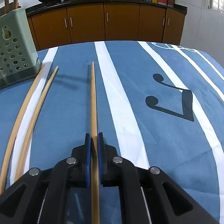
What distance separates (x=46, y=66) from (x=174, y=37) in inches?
70.96

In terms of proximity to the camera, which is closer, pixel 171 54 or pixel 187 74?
pixel 187 74

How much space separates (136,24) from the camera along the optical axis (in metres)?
1.112

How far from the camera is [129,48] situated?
28.1 cm

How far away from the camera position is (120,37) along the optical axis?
121.5 cm

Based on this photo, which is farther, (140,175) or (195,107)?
(195,107)

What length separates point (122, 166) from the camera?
7.1 centimetres

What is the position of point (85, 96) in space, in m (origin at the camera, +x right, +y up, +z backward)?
(-0.038, 0.023, -0.169)

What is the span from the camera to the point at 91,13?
0.907 m

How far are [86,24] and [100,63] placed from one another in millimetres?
1135

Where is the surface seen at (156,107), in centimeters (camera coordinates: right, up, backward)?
(6.2, 0.6, -16.3)

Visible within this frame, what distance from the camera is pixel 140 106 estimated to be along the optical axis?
163 millimetres

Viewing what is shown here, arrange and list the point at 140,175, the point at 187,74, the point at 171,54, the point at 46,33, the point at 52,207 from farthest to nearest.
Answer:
the point at 46,33 → the point at 171,54 → the point at 187,74 → the point at 140,175 → the point at 52,207

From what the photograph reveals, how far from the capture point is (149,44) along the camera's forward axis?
1.026ft

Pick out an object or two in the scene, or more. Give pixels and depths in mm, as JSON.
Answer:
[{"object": "single chopstick", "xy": [93, 97], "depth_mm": 165}, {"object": "green perforated utensil holder", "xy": [4, 52], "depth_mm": 128}]

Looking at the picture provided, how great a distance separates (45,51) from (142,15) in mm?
1320

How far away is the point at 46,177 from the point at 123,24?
1.452 m

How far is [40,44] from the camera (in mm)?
994
